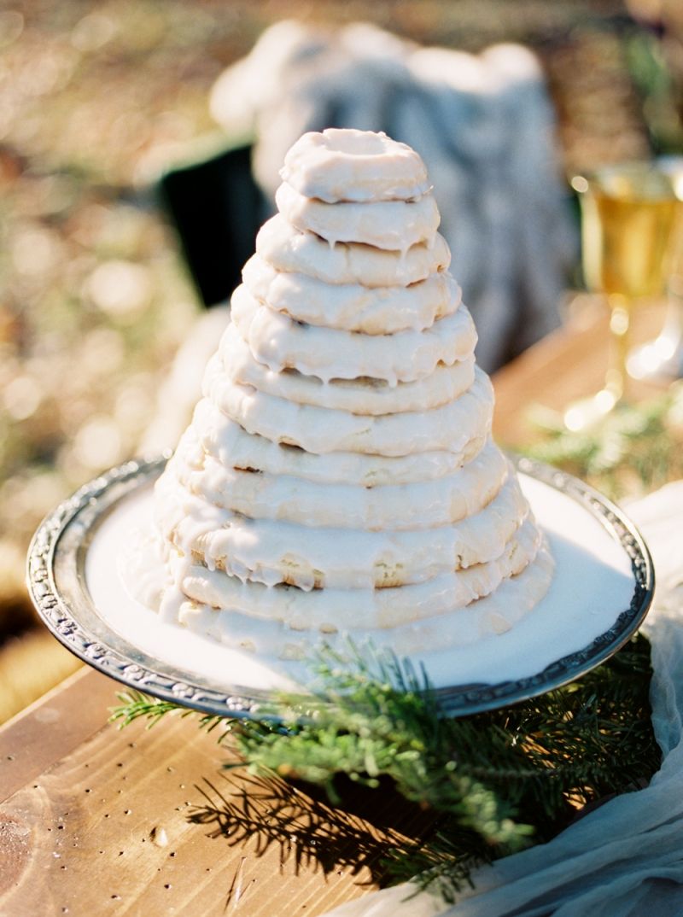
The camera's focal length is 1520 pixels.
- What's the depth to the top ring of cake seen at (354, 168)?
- About 70.4 cm
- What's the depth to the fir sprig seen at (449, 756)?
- About 66.2 cm
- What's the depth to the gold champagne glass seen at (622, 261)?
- About 116.1 cm
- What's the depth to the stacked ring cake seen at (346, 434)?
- About 71.2 cm
